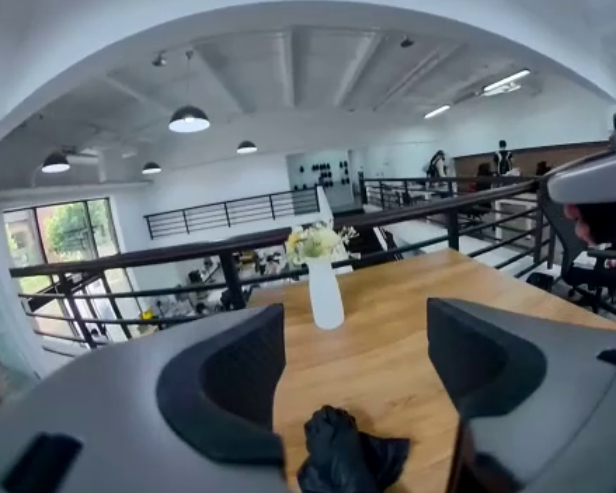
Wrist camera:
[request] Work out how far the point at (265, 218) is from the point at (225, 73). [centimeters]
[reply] Around 449.3 cm
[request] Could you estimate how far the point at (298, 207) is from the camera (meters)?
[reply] Around 7.108 m
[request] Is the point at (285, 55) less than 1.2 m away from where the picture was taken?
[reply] Nope
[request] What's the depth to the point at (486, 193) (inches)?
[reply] Around 41.2 in
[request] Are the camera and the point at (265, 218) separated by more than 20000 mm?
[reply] Nope
